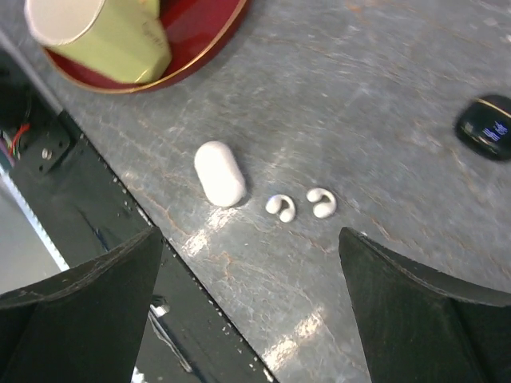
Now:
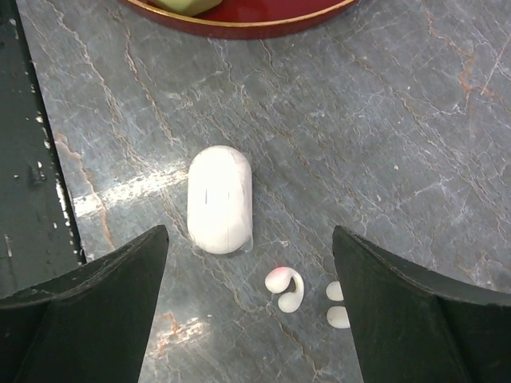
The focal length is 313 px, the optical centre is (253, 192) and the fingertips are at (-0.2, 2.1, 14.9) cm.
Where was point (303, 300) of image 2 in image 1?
[296, 210]
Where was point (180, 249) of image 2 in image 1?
[213, 213]
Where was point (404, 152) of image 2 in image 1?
[326, 82]
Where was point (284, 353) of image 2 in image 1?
[300, 248]
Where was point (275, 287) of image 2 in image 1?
[272, 209]
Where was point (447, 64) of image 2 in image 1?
[333, 1]
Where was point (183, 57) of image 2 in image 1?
[167, 104]
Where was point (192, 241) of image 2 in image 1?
[217, 205]
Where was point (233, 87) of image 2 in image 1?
[201, 104]
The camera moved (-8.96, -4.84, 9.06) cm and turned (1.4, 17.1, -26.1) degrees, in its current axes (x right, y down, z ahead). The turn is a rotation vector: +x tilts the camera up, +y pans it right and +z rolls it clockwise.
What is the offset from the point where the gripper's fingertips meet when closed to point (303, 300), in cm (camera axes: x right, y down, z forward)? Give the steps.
Same point in image 1: (296, 210)
Lens distortion: small
Without the rotation = (296, 210) rotated by (-1.4, -17.1, 26.1) degrees = (191, 214)
Shift in x = 191 - 303 = -112 px
Pixels from centre = 191 - 253 = -62 px
Depth = (focal length × move right - pixels from centre × move ahead) / shift = (313 × (-8.96) - (-62) × 9.06) / (-112) = (-2804.48 - (-561.72)) / (-112) = -2242.76 / (-112) = 20.0 cm
Right of the camera = (x - centre x) × depth / focal length = (303 - 253) × 20.0 / 313 = 3.2 cm
Down from the camera = (y - centre y) × depth / focal length = (300 - 192) × 20.0 / 313 = 6.9 cm
Offset = (right, down, depth) - fingertips = (3.2, 6.9, 20.0) - (-0.2, 2.1, 14.9) = (3.4, 4.8, 5.1) cm
Would closing now pinch that exact spot? no
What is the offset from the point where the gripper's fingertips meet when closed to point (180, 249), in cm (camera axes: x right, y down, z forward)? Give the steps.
Same point in image 1: (213, 213)
Lens distortion: small
Without the rotation = (213, 213) rotated by (-1.4, -17.1, 26.1) degrees = (107, 179)
Shift in x = 107 - 180 = -73 px
Pixels from centre = 107 - 253 = -146 px
Depth = (focal length × move right - pixels from centre × move ahead) / shift = (313 × (-8.96) - (-146) × 9.06) / (-73) = (-2804.48 - (-1322.76)) / (-73) = -1481.72 / (-73) = 20.3 cm
Right of the camera = (x - centre x) × depth / focal length = (180 - 253) × 20.3 / 313 = -4.7 cm
Down from the camera = (y - centre y) × depth / focal length = (249 - 192) × 20.3 / 313 = 3.7 cm
Offset = (right, down, depth) - fingertips = (-4.7, 3.7, 20.3) - (-0.2, 2.1, 14.9) = (-4.5, 1.6, 5.4) cm
Would closing now pinch that exact spot? no
